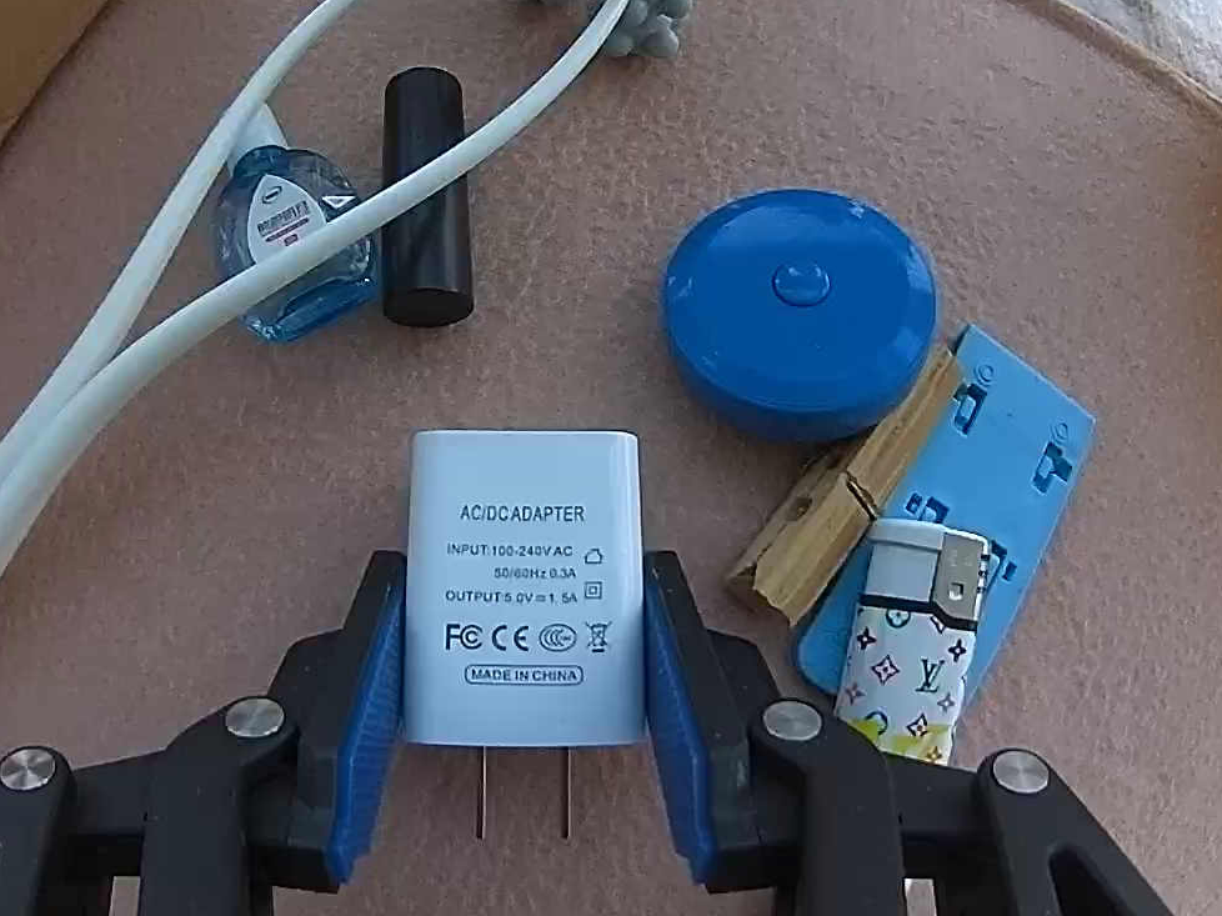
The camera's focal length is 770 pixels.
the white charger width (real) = 3.3 cm
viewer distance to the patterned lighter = 10.8 cm
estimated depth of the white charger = 10.7 cm
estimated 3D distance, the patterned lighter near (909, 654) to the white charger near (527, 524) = 6.6 cm
